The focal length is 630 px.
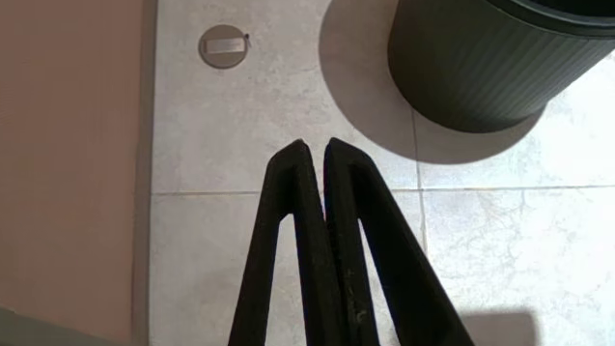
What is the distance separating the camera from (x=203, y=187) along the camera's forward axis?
2.369ft

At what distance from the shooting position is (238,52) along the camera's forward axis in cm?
79.6

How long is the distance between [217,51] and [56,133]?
40.4cm

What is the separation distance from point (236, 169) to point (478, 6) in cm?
34.2

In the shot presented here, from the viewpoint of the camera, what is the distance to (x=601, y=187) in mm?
752

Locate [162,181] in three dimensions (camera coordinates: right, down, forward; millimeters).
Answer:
(-170, 10, 723)

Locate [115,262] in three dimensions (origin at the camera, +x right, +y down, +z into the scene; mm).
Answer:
(-173, 80, 549)

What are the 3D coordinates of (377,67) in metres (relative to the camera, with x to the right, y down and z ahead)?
(0.086, -0.133, 0.801)

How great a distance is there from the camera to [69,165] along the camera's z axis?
440 millimetres

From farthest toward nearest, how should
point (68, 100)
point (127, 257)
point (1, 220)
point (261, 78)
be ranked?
1. point (261, 78)
2. point (127, 257)
3. point (68, 100)
4. point (1, 220)

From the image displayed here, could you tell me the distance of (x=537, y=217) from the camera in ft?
2.40

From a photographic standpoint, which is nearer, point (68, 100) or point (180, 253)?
point (68, 100)

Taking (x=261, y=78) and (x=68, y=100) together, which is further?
(x=261, y=78)

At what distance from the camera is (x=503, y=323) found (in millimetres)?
687

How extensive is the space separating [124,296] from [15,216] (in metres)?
0.25

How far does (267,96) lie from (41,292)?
0.45m

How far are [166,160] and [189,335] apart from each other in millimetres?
206

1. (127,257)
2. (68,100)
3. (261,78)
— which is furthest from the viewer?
(261,78)

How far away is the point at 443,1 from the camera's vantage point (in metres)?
0.54

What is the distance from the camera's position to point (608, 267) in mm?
716

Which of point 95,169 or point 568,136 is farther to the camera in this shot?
point 568,136

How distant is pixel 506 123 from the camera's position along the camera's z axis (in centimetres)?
74.3

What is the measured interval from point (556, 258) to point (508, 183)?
100 millimetres
